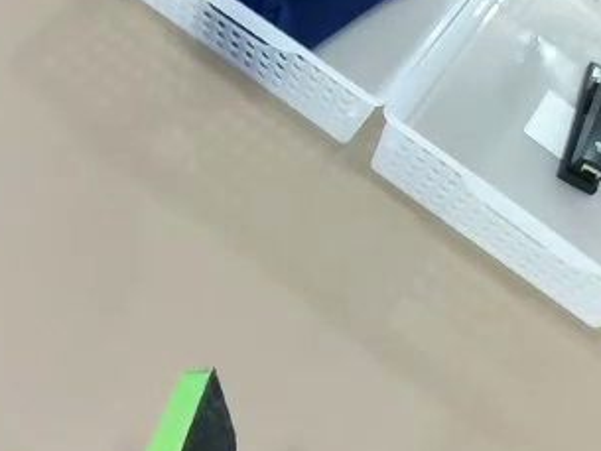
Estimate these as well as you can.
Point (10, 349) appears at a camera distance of 15.2 inches.
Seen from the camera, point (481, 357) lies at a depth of 17.3 inches.
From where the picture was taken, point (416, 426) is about 16.4 inches away.
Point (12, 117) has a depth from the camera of 17.2 inches.
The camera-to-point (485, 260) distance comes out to 18.3 inches.
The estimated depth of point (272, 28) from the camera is 16.0 inches.
